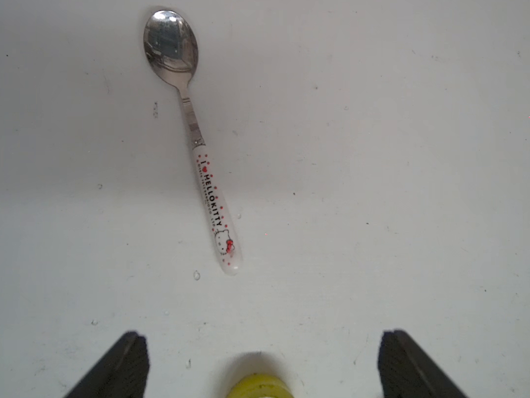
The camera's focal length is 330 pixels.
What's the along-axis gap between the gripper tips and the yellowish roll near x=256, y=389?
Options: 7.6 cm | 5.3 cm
5.3 cm

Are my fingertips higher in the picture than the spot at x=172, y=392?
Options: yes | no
yes

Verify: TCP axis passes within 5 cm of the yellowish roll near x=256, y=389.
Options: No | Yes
No

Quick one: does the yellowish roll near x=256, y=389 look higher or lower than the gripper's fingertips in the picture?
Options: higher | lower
lower

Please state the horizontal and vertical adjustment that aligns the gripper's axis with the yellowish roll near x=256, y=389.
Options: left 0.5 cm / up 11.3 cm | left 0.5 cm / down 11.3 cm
left 0.5 cm / down 11.3 cm

